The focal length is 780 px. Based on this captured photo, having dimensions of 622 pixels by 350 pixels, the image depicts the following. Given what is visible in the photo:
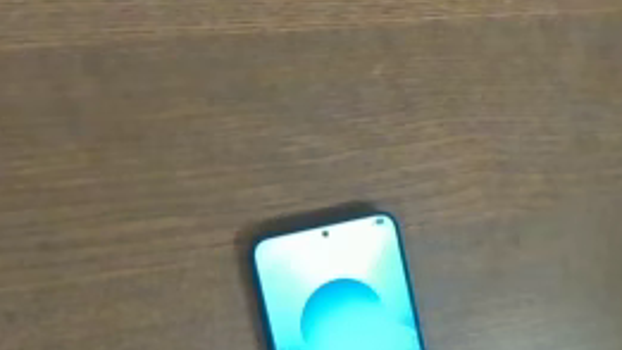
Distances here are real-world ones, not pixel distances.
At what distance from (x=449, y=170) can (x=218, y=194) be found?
0.122m

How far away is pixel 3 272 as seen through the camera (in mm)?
350

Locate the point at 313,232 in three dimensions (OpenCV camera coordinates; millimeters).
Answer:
(2, 28, 375)

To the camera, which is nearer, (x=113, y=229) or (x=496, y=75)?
(x=113, y=229)

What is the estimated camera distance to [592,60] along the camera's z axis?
1.456 feet

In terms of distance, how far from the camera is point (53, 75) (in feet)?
1.206

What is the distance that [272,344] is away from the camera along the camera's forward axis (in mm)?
366

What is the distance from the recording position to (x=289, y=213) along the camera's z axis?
1.266 feet

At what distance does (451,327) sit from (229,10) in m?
0.194

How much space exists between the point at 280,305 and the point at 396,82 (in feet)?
0.435

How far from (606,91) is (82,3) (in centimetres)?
28.4

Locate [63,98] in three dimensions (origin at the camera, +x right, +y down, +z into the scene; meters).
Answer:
(-0.109, -0.033, 0.367)

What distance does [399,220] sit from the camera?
400 mm

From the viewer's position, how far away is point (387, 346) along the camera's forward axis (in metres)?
0.377

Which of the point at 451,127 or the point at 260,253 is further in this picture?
the point at 451,127

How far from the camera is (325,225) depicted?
1.274ft

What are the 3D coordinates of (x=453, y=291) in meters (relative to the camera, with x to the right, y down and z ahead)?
(0.076, 0.062, 0.402)

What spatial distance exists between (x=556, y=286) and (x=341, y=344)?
132mm

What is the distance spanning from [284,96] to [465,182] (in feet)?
0.347

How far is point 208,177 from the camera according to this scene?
379 mm

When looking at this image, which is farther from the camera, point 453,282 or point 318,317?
point 453,282
